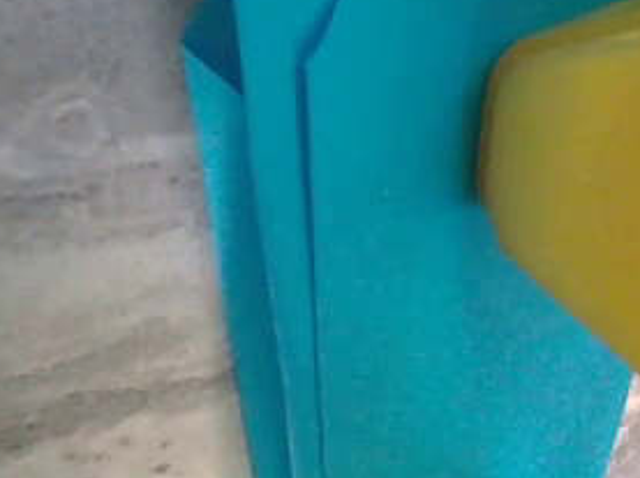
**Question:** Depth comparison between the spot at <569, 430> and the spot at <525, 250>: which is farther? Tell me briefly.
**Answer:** Looks like the spot at <569, 430>.

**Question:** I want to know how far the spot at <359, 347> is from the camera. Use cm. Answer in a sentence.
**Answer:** The camera is 7.4 cm from the spot at <359, 347>.

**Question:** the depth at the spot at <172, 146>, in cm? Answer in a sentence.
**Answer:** The depth is 6.4 cm.

